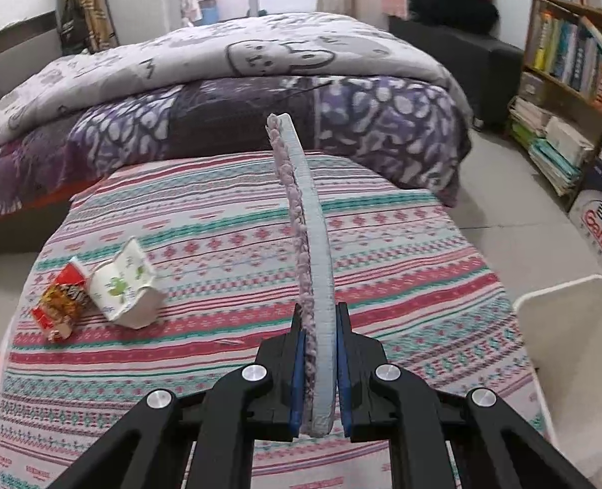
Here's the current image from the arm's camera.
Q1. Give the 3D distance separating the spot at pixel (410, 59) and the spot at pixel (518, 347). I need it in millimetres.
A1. 548 mm.

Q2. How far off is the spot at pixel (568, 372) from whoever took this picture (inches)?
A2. 12.8 in.

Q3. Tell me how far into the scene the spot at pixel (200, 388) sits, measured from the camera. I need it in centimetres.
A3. 23.6 cm.

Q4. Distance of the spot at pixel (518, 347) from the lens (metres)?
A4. 0.224 m.

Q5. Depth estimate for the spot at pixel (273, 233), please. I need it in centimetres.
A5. 34.9 cm.

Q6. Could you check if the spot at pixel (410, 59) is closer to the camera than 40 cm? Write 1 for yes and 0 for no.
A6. 0

